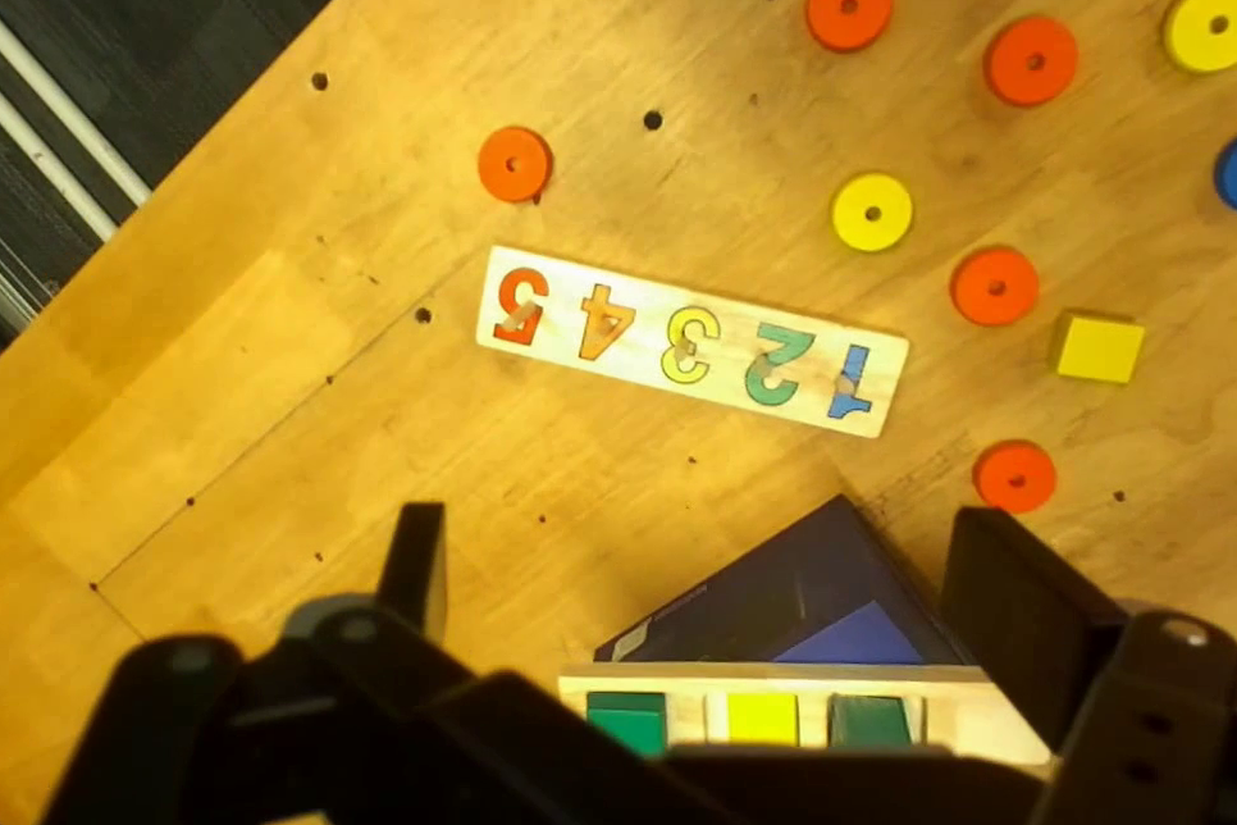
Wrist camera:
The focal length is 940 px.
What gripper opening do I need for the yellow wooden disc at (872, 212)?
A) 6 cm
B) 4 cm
B) 4 cm
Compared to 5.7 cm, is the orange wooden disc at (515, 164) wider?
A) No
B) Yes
A) No
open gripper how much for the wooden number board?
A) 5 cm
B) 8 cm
A) 5 cm
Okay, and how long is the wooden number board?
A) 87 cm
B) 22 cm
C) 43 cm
B) 22 cm
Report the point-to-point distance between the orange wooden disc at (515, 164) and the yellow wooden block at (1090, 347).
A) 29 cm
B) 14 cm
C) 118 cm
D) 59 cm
A) 29 cm
